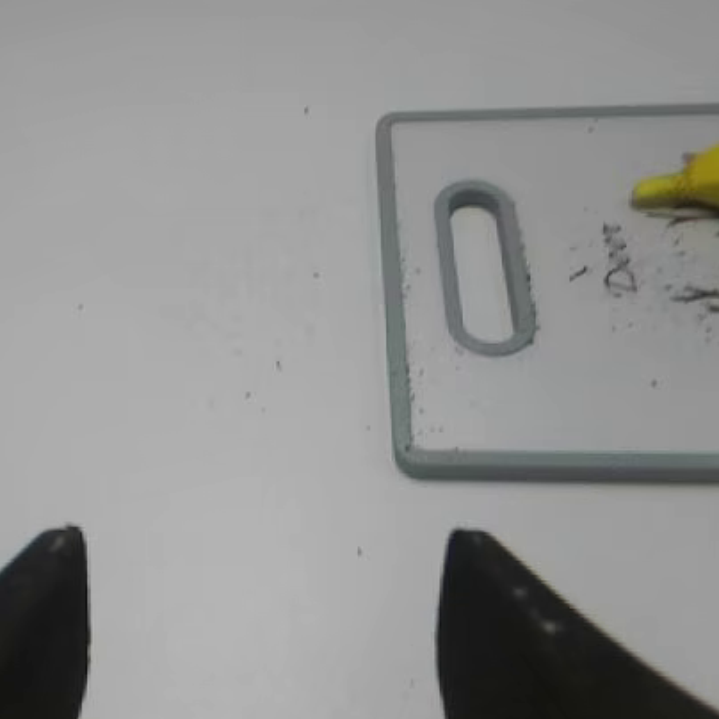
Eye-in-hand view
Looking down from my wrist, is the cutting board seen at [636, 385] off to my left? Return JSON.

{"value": false}

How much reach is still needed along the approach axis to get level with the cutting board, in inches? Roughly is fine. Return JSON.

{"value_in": 10}

